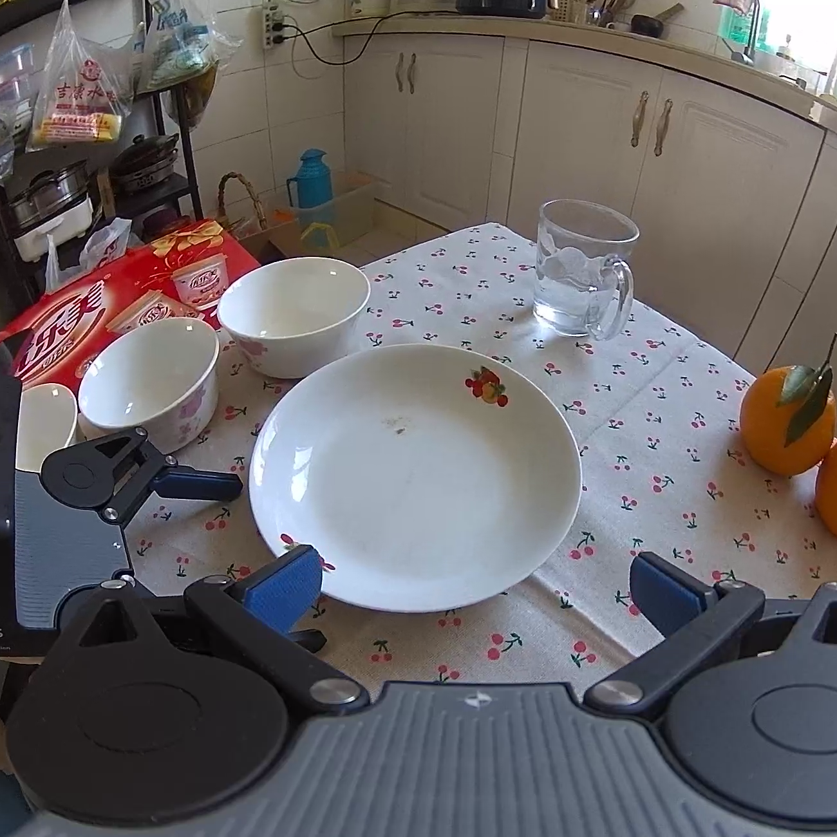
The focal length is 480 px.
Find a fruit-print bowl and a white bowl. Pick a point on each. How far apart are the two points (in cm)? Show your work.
Fruit-print bowl: pixel (427, 469), depth ≈ 28.7 cm
White bowl: pixel (291, 312), depth ≈ 34.9 cm
Difference across the image ≈ 16.6 cm
Depth difference = 34.9 - 28.7 = 6.2 cm
Total distance = √(difference across the image² + depth difference²) = √(16.6² + 6.2²) = 17.7 cm
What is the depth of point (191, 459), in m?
0.28
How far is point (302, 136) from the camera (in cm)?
142.4
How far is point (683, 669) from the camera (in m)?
0.06
